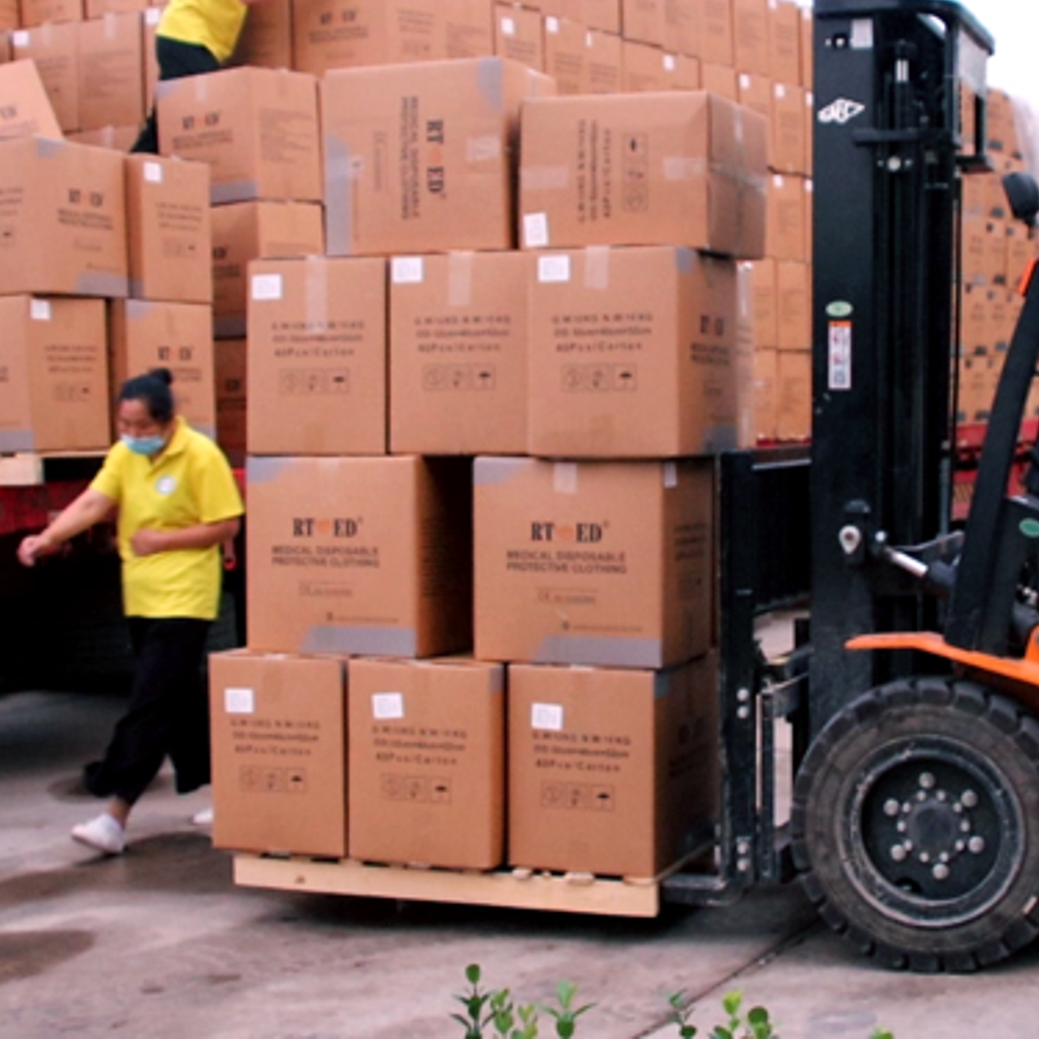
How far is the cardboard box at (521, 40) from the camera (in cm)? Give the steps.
Endpoints: (494, 2), (543, 69)
Real span ≈ 35.5 cm
Apparent span = √((543 - 494)² + (69 - 2)²) = 83 px
Focal length ≈ 1830 px
Depth = focal length · real span / apparent span = 1830 · 35.5 / 83 = 782.7 cm
